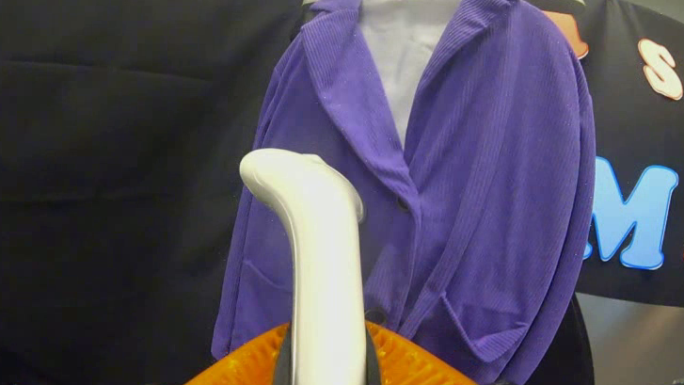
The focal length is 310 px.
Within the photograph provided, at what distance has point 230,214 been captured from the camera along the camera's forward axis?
93.3 cm

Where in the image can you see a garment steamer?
[323, 292]

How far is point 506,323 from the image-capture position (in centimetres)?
20.8

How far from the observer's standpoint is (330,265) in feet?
0.418

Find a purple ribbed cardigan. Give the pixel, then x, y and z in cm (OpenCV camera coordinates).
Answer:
(469, 199), at (9.8, 0.6, 22.4)

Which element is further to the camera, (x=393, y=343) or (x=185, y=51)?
(x=185, y=51)

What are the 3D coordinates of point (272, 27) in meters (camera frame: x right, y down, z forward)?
(-0.246, -0.686, 0.950)

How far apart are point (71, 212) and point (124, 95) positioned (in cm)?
36.1

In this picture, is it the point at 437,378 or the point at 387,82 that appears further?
the point at 387,82

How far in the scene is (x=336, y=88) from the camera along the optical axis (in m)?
0.272

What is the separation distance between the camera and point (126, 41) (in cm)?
55.5

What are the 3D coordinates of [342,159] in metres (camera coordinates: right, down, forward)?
(0.001, -0.035, 0.286)

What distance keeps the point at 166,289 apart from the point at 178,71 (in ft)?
2.384

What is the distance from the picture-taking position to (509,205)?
0.723 feet

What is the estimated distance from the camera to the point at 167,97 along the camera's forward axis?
0.697m

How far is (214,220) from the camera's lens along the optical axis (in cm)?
88.8

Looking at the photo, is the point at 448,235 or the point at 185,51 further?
the point at 185,51

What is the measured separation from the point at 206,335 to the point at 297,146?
91.9 cm

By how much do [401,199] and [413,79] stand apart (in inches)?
5.46

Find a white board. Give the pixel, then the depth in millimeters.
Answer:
[407,52], 286 millimeters
